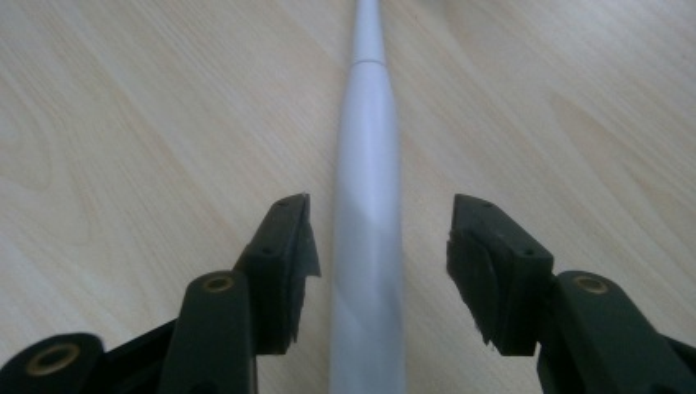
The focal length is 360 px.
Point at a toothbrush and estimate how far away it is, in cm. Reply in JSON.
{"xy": [366, 319], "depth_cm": 10.4}
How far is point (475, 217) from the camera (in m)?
0.087
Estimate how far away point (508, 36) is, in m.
0.173
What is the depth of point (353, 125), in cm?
14.5
